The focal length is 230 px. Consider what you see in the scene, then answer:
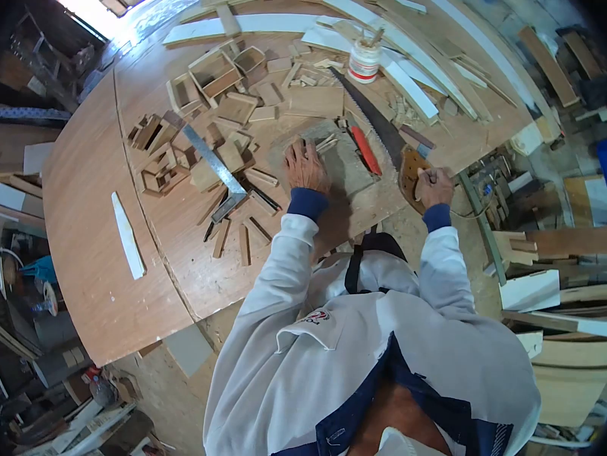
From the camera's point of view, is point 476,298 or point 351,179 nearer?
point 351,179

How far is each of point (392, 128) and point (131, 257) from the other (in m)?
0.841

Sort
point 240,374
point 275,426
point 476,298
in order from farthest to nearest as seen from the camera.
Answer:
point 476,298
point 240,374
point 275,426

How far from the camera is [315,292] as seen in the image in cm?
43.8

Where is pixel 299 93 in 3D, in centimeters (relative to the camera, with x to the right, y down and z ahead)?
(-0.9, -36.0, 55.3)

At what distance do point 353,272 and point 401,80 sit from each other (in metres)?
0.515

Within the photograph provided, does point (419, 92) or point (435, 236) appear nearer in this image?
point (435, 236)

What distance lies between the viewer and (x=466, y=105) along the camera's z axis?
0.473 meters

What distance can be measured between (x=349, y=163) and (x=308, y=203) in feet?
0.444

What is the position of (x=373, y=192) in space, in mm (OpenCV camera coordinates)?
(170, -85, 542)

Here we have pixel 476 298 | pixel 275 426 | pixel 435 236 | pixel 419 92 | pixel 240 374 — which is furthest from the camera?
pixel 476 298

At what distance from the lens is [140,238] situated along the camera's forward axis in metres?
0.591

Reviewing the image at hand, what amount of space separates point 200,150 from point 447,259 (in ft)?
1.996

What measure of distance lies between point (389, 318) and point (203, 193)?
0.521 meters

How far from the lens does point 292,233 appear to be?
42.3 cm

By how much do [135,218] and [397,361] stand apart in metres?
0.754

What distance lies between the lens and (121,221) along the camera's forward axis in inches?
23.25

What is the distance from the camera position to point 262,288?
0.374m

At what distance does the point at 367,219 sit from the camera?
540 mm

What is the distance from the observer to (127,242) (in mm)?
583

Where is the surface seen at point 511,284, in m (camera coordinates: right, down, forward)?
(1.507, 0.390, 1.145)

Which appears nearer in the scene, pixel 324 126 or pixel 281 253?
pixel 281 253

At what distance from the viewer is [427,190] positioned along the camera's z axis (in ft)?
1.417
